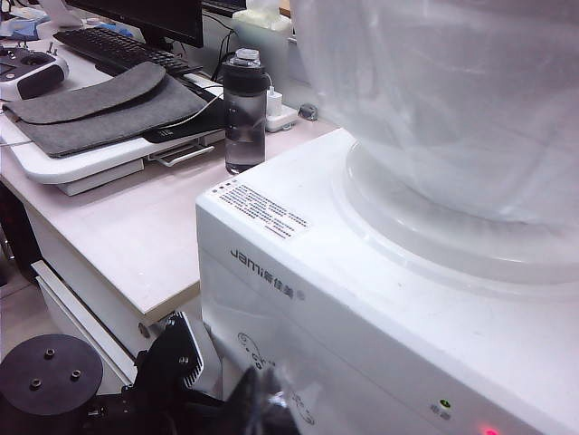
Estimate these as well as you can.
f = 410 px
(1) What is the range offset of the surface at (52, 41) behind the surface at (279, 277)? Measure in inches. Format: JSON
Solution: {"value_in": 34.1}
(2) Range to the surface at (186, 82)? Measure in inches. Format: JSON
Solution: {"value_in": 33.9}
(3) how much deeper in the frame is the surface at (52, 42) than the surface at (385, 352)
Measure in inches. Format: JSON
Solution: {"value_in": 35.2}
